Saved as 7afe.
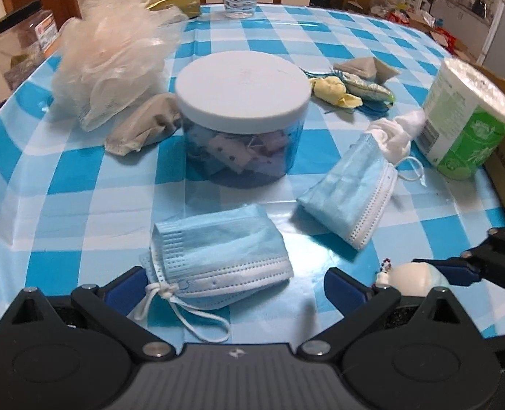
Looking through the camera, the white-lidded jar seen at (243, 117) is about 6.2 inches away.
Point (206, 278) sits 5.6 inches from the camera.
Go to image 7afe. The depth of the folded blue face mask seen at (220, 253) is 5.8 inches.
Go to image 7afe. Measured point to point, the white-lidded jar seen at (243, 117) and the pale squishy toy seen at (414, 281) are 5.6 inches apart.
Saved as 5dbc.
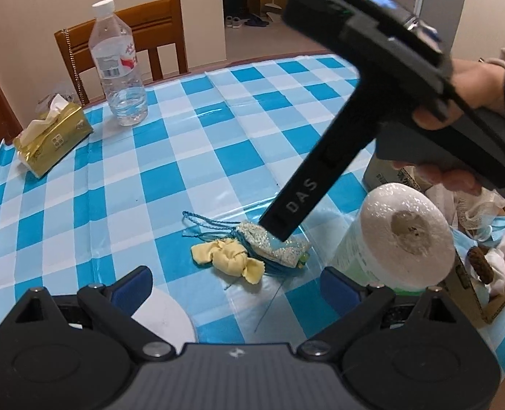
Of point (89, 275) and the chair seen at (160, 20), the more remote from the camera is the chair seen at (160, 20).
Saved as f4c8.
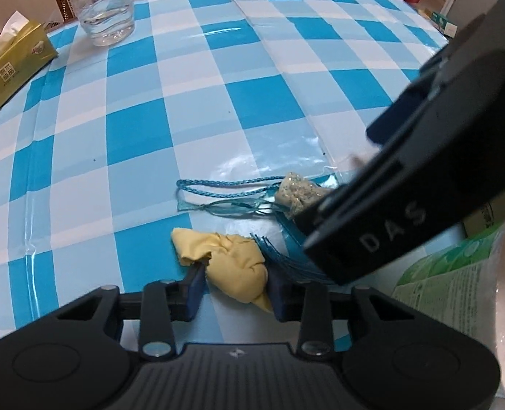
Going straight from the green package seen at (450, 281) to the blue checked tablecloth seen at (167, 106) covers 9.7 inches.
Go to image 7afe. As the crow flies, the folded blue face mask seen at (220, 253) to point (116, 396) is 4.3 inches.
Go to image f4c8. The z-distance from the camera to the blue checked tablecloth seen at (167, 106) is 8.6 inches.
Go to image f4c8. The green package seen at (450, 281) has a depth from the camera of 4.5 inches.
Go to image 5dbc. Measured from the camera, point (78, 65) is 24.1 inches away.
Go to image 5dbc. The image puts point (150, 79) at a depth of 73.7 inches.
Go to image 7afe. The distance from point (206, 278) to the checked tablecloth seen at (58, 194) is 6.8 inches.
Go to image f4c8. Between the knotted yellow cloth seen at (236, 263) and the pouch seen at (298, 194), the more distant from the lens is the pouch.
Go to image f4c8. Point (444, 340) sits 2.1 inches from the camera.
